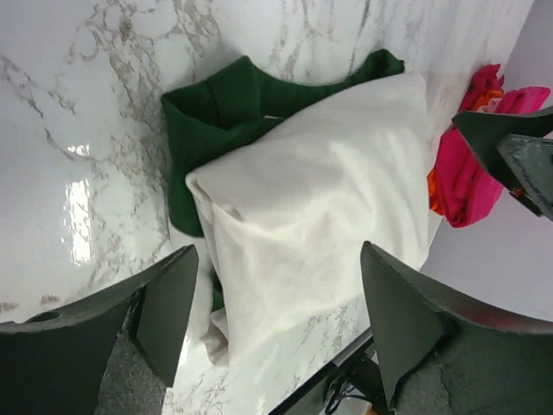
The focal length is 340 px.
> How far off is the surface at [434, 285] from whoever took this picture? Answer in a sentence.
Looking through the camera, the surface at [434, 285] is about 10.0 centimetres away.
> Determine the distance from the surface at [479, 18] to the surface at [434, 285]. Answer in a sentence.
As the crow flies, the surface at [479, 18] to the surface at [434, 285] is 48.1 centimetres.
> How far off is the surface at [286, 93] from the surface at [310, 87]? Answer in a sentence.
As the crow flies, the surface at [310, 87] to the surface at [286, 93] is 2.7 centimetres.
> Is the surface at [293, 273] or the surface at [479, 18] the nearer one? Answer in a sentence.
Of the surface at [293, 273] and the surface at [479, 18], nearest the camera position is the surface at [293, 273].
> What is the depth value of the surface at [486, 252]? Answer in a sentence.
From the viewpoint of this photo, the surface at [486, 252] is 75.2 centimetres away.
> I'd like the distance from the camera to the surface at [310, 87]. Answer in a sentence.
Seen from the camera, the surface at [310, 87] lies at a depth of 24.4 centimetres.
